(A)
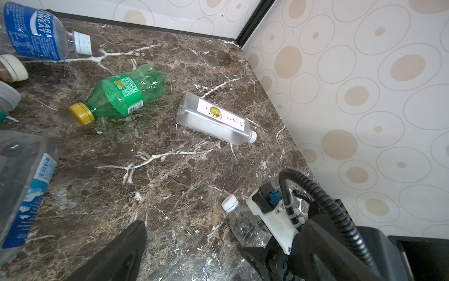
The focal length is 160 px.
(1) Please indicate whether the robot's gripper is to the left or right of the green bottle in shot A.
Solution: right
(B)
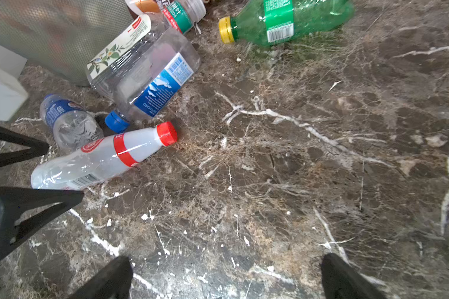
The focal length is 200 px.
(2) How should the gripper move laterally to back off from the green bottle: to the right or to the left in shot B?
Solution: left
